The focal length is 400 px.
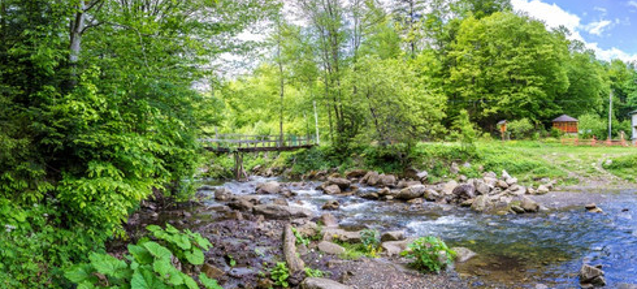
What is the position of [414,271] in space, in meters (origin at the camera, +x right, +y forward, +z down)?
(1.72, 6.96, 2.27)

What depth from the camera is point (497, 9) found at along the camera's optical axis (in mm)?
40675

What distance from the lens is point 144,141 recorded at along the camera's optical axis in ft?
17.9

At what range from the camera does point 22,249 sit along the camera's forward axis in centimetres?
418

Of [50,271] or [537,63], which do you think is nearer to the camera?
[50,271]

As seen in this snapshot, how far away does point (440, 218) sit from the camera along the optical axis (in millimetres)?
12561

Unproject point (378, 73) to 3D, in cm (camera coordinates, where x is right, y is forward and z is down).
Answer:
(331, 2150, -383)

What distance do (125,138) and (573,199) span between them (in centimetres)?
1620

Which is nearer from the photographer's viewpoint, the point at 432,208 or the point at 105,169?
the point at 105,169

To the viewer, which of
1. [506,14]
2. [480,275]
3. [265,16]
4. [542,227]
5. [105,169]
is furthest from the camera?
[506,14]

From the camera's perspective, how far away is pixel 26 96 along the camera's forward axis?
559 cm

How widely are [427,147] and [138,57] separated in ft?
59.1

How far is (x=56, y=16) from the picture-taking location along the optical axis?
5.98m

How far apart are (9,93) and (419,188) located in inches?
573

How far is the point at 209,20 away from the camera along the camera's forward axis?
38.8 feet

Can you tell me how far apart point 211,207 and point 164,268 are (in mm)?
9325

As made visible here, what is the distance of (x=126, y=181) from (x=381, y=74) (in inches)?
689

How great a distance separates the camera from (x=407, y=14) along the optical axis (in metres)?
43.8

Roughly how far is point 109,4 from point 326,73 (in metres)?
19.3

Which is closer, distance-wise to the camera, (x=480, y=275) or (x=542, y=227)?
(x=480, y=275)

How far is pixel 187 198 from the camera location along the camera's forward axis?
37.0 ft

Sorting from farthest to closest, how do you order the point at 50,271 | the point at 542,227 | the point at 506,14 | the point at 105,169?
the point at 506,14
the point at 542,227
the point at 105,169
the point at 50,271

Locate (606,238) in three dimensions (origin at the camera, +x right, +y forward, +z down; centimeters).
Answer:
(696, 925, 228)
